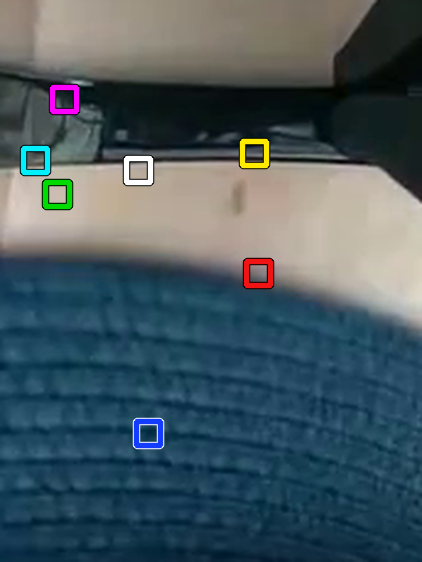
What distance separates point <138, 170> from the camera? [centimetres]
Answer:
10.1 cm
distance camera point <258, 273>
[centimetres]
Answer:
11.3 cm
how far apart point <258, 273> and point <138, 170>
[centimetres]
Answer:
2.4 cm
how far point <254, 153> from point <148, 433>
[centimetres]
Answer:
4.3 cm
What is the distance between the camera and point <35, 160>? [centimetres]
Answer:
9.6 cm
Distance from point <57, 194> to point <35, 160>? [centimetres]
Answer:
0.5 cm
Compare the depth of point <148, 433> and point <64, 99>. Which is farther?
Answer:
Point <148, 433>
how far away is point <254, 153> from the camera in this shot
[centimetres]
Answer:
10.5 cm
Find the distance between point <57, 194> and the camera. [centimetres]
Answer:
9.9 cm
